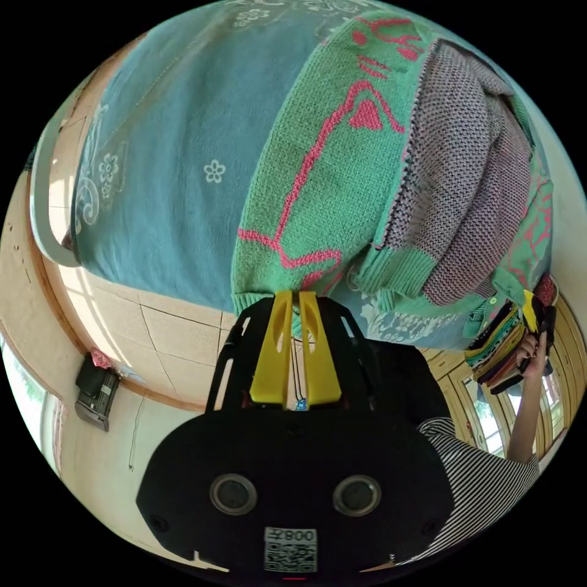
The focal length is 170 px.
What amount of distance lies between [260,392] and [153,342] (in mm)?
1596

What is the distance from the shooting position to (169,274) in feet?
0.629

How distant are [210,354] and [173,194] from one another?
1.289 metres

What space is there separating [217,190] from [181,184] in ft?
0.134

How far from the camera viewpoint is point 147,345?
115.3 centimetres

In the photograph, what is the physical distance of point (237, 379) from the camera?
0.221ft

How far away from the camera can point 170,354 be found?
1213mm

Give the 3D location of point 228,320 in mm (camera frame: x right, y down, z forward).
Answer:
(-388, 124, 958)

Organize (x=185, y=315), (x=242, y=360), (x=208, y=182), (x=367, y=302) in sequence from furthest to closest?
(x=185, y=315)
(x=367, y=302)
(x=208, y=182)
(x=242, y=360)

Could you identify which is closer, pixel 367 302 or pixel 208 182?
pixel 208 182

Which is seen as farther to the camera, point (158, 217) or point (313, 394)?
point (158, 217)

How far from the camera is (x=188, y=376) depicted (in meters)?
1.485

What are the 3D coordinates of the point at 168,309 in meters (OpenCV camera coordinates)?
(-0.774, 0.059, 0.882)

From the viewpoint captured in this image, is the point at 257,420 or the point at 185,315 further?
the point at 185,315

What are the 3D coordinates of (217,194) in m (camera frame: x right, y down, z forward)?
(-0.078, -0.105, 0.143)

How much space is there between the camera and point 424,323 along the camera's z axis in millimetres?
287

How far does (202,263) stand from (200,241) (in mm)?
28

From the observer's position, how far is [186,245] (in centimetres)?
17.2

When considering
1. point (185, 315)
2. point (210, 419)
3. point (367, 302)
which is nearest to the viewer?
point (210, 419)

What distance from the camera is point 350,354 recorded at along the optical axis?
7.8 cm

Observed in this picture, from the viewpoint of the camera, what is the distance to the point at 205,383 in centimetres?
157.5

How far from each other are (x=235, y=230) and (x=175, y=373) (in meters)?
1.965

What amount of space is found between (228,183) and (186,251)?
9.3 centimetres
